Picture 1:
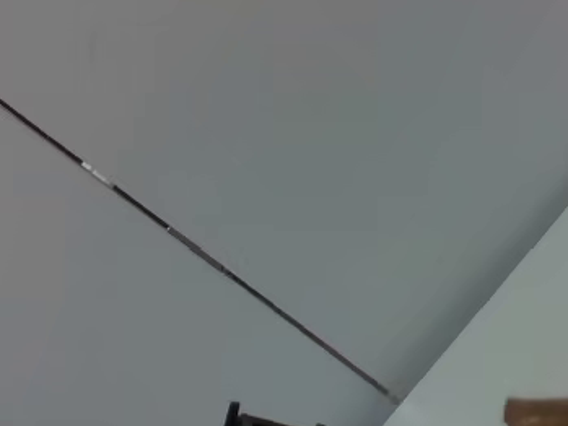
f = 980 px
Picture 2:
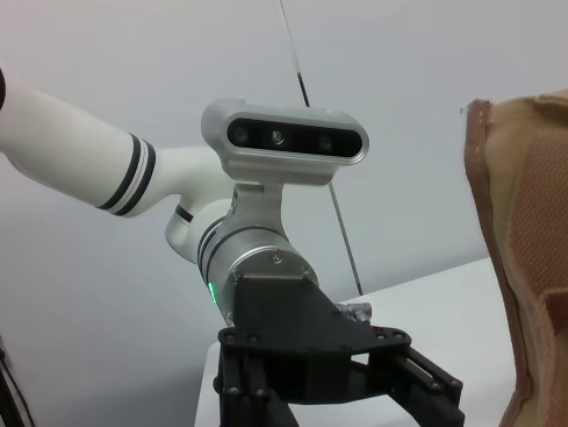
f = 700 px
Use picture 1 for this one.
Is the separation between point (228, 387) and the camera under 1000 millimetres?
Yes
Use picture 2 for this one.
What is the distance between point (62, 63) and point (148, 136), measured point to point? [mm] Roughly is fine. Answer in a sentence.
The 3D distance between point (62, 63) and point (148, 136) comes to 122 millimetres.
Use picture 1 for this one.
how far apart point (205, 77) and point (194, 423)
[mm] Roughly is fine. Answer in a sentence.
The straight-line distance between point (205, 77) and point (194, 423) is 258 millimetres.
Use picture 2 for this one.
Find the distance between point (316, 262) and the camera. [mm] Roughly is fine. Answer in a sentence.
Point (316, 262) lies at roughly 861 millimetres from the camera.
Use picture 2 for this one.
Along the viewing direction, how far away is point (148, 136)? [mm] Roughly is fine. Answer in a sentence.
The estimated depth of point (148, 136) from the camera is 835 millimetres.
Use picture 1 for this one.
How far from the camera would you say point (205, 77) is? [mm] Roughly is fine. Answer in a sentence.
Point (205, 77) lies at roughly 686 millimetres from the camera.
